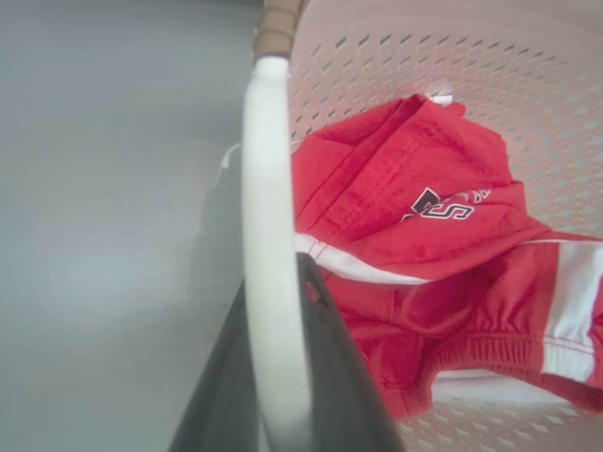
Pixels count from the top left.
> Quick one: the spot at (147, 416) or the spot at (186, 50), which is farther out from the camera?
My answer is the spot at (186, 50).
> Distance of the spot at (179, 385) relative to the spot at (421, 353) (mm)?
Best guess: 154mm.
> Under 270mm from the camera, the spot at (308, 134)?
Yes.
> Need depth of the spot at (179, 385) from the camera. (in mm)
191mm.
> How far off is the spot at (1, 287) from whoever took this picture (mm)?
Somewhere near 165mm.
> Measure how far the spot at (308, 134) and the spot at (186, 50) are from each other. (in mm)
Around 109mm.
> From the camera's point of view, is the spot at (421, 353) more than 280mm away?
No.
